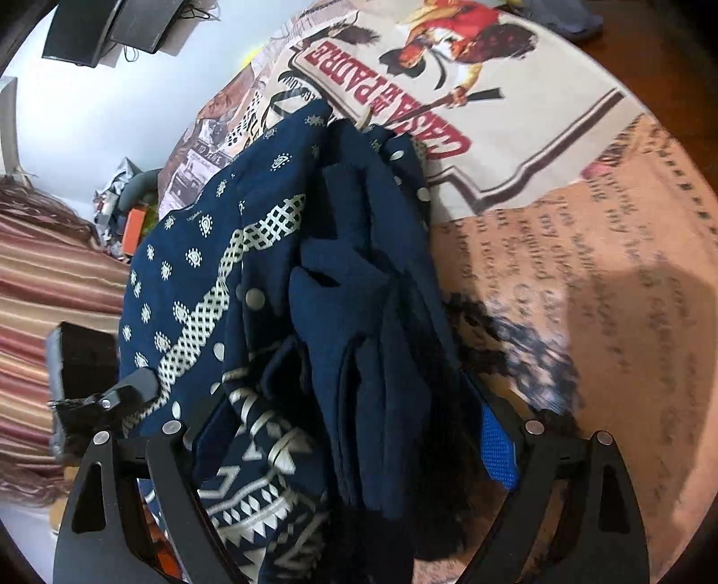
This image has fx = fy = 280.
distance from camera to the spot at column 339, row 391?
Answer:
Its depth is about 8.4 cm.
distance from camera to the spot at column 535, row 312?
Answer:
Its depth is about 9.2 cm.
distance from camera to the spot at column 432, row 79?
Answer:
Its depth is about 17.5 cm.
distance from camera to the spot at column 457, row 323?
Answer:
Its depth is about 11.6 cm.
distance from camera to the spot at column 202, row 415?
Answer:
Its depth is about 7.4 cm.
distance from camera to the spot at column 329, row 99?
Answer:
Its depth is about 23.5 cm.
